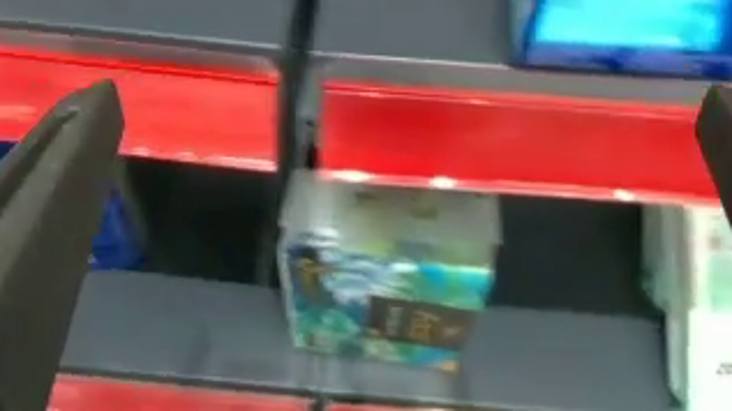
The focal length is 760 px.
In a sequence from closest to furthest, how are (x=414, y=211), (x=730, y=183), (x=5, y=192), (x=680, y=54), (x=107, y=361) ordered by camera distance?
1. (x=5, y=192)
2. (x=730, y=183)
3. (x=680, y=54)
4. (x=414, y=211)
5. (x=107, y=361)

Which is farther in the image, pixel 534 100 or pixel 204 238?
pixel 204 238

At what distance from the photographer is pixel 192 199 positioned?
718 mm

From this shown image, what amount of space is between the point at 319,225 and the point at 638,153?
0.774 feet

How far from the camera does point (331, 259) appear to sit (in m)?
0.483

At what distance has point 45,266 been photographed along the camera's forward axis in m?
0.096

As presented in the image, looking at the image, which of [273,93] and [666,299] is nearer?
[273,93]

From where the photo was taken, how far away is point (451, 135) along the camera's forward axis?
0.276m

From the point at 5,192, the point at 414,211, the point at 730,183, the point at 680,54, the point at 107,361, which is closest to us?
the point at 5,192

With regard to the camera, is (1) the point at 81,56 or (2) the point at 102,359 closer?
(1) the point at 81,56

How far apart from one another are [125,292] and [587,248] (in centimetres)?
42.0

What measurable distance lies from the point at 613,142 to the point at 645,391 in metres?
0.431

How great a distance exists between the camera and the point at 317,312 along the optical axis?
0.571 m

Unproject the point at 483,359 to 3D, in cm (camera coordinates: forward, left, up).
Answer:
(65.6, -10.0, -12.8)

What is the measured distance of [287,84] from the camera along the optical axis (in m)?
0.278

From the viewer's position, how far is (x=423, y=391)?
0.640m

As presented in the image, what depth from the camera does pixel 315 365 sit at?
647mm

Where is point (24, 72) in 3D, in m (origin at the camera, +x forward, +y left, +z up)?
(0.278, 0.128, 0.050)

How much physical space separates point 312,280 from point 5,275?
43.4 centimetres

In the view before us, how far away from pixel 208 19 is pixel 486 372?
45.3cm

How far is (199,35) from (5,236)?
19.9 centimetres

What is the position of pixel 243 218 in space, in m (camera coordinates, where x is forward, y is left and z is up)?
(0.711, 0.113, -0.011)

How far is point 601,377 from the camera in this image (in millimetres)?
649
